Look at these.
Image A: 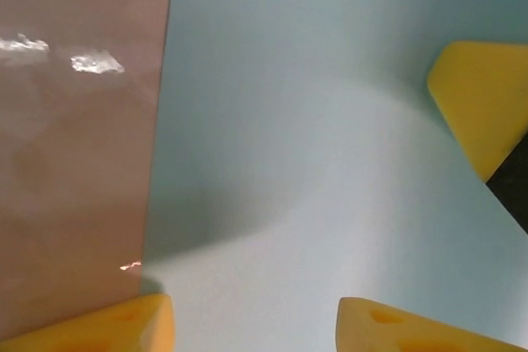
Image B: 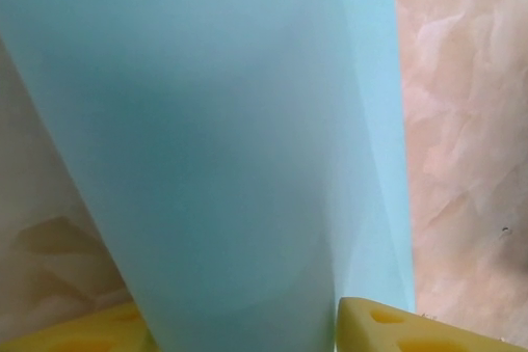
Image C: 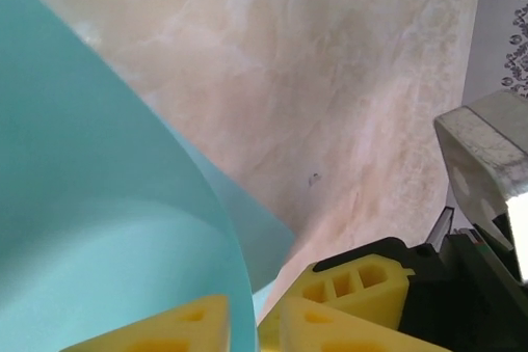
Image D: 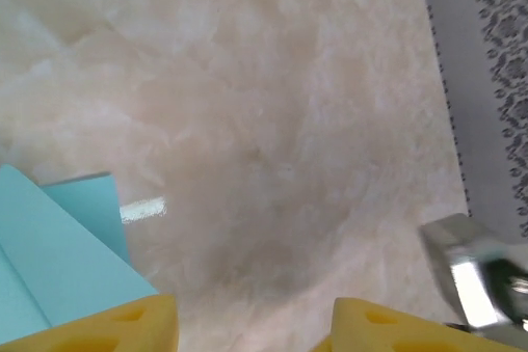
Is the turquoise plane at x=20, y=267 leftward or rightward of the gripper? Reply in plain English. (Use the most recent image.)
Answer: Confirmed: left.
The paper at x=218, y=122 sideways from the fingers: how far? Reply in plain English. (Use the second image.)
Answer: Something like 0.8 centimeters to the left.
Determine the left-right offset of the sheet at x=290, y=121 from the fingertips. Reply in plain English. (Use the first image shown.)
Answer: 0.9 centimeters to the right, more or less.
